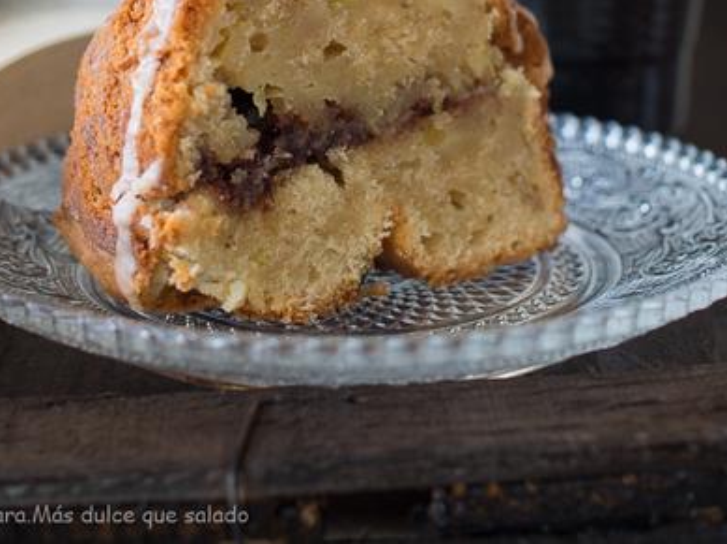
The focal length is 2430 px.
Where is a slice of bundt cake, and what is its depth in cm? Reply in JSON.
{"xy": [309, 100], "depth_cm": 48.2}
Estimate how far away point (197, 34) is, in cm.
46.3
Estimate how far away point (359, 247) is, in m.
0.486
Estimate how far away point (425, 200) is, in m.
0.495
